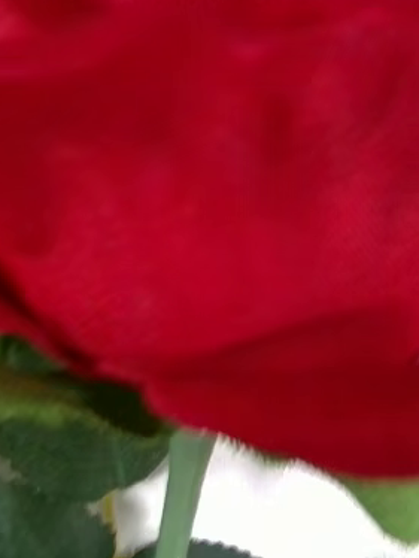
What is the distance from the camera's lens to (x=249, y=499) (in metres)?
0.12

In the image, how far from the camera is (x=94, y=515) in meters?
0.12

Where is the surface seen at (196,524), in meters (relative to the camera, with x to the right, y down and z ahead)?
(-0.003, 0.051, 0.119)

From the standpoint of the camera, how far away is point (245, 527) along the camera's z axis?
0.390 ft

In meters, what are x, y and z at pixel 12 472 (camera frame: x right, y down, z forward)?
(-0.037, 0.036, 0.107)

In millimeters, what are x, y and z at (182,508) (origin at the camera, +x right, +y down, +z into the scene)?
(-5, 45, 114)

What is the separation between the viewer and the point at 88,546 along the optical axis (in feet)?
0.39

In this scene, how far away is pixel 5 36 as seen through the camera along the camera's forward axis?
0.318ft

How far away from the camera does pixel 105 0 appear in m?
0.10

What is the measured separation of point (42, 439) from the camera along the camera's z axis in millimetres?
106

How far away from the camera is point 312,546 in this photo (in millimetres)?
119

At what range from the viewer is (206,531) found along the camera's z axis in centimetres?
12.0
